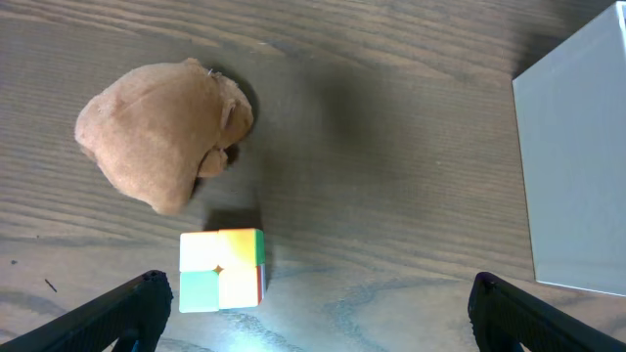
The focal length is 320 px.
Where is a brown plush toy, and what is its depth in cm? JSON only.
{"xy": [159, 123], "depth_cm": 18.8}
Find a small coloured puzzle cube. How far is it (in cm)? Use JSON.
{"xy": [222, 254], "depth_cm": 20.4}
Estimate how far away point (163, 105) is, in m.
0.19
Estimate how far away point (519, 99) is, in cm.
28.9
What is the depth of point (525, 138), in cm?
27.9
